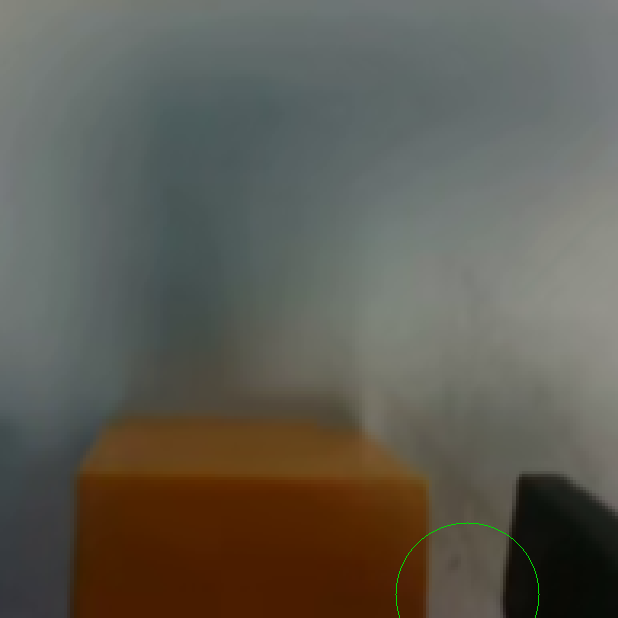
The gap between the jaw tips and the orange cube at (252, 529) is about 2 cm.
